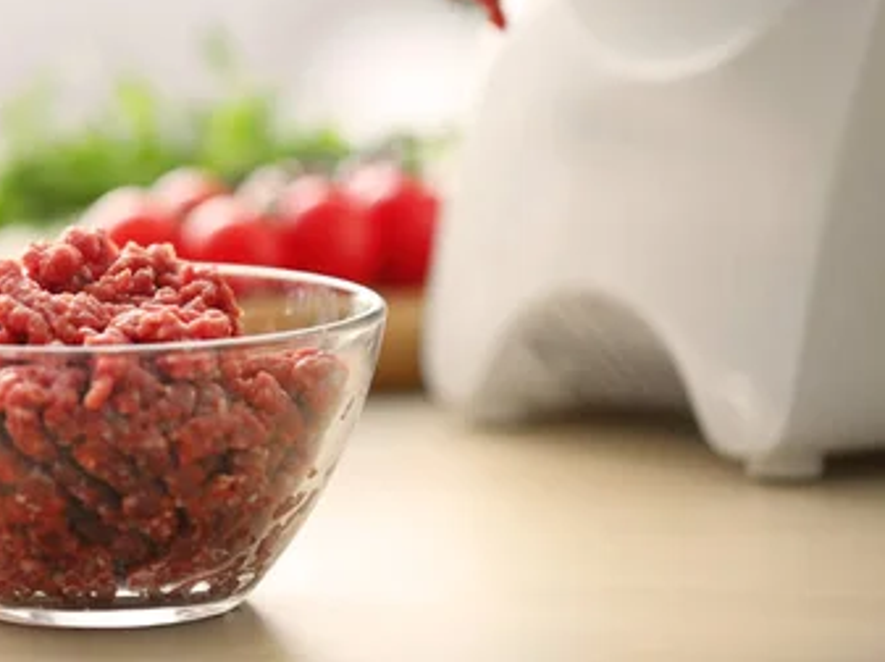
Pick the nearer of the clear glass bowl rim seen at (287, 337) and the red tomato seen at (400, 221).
clear glass bowl rim
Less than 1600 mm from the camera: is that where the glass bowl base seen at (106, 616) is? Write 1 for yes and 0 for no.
1
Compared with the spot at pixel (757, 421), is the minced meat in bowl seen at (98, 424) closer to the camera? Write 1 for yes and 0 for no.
1
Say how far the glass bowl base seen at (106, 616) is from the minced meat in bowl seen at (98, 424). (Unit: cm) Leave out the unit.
5.1
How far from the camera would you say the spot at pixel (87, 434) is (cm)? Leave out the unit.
75.9
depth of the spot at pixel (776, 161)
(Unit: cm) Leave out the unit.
91.8
